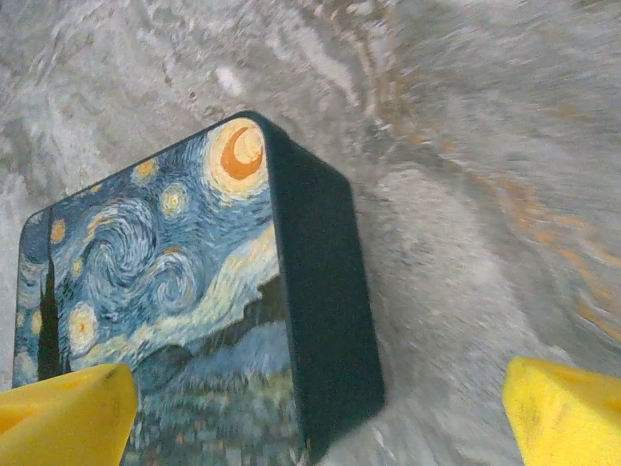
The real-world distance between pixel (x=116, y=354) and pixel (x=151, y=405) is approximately 2.9 centimetres.
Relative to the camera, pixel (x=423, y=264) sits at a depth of 17.9 centimetres.
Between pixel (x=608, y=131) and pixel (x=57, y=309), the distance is 25.5 centimetres.
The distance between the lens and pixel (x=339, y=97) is 21.6 centimetres.
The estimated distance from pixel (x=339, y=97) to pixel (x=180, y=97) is 13.4 centimetres.
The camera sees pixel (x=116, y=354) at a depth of 16.3 centimetres.
